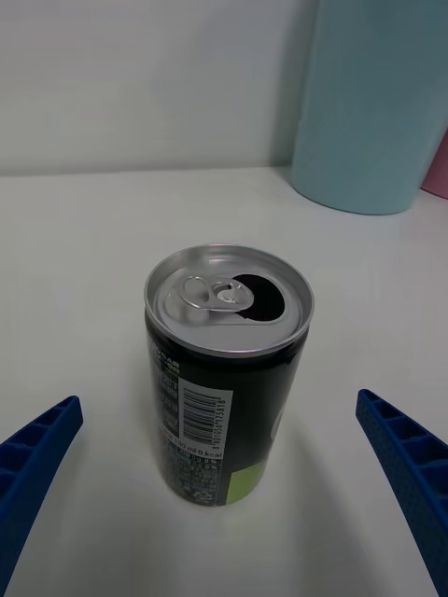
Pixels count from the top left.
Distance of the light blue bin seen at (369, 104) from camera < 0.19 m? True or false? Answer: False
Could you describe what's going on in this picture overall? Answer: A dark drink can with an open top and a barcode on its side stands upright on a white surface, between two blue gripper fingers. Behind it, a pale blue-green container stands at the upper right, with a bit of something pink at the edge of the view. The background is a plain, light-coloured wall.
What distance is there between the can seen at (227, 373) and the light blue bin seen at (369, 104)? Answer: 0.329 m
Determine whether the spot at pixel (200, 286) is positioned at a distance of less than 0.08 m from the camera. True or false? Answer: False
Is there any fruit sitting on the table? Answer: No, there's no fruit.
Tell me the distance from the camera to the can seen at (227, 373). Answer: 0.101 m
